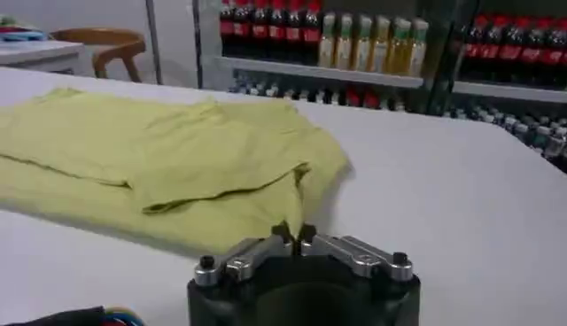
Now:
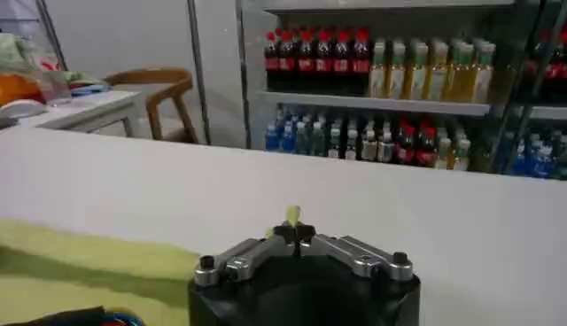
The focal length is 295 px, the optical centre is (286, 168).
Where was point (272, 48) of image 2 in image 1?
[227, 12]
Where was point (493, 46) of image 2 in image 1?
[427, 24]
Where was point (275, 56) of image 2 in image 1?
[229, 20]
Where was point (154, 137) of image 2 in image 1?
hidden
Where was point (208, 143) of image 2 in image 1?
hidden
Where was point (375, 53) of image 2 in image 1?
[324, 24]
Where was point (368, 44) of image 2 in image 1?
[319, 15]
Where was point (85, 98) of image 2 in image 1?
[20, 44]
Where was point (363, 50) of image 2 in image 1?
[314, 20]
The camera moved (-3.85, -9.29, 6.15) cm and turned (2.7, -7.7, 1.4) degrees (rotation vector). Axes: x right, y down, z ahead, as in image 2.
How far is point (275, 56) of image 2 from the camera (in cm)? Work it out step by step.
In image 1: (229, 20)
Lens distortion: small
With the camera's turn undone = (229, 20) rotated by (-2.7, 7.7, -1.4) degrees = (267, 40)
Parallax in y = 40 - 56 = -16 px
Pixels from centre = 40 - 168 = -128 px
Depth = (focal length · move down - pixels from centre · move ahead) / parallax = (295 · (-9.29) - (-128) · 6.15) / (-16) = (-2740.55 - (-787.2)) / (-16) = -1953.35 / (-16) = 122.1 cm
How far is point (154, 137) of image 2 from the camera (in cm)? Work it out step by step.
In image 1: hidden, so can't triangulate
Estimated depth ≈ 139.4 cm
